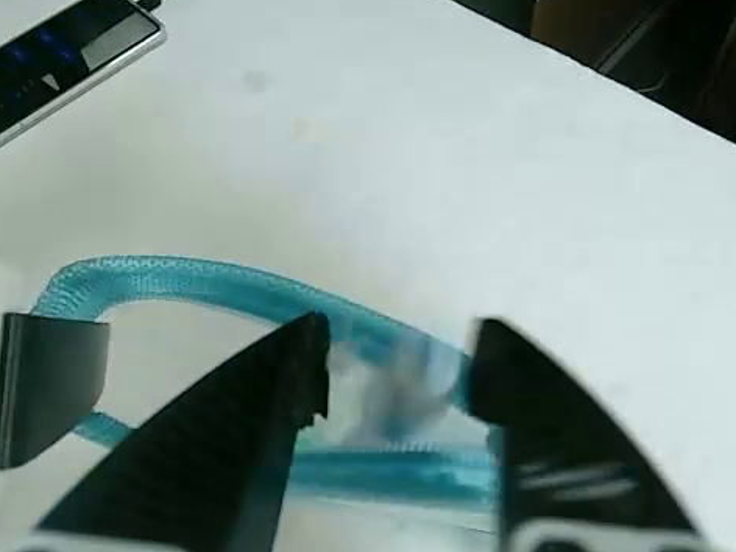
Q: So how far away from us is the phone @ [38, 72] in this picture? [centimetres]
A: The depth is 47.4 cm.
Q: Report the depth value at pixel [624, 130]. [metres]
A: Approximately 0.423 m.
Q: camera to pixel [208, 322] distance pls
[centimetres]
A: Approximately 37.7 cm.
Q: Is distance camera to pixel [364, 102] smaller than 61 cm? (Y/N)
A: Y.
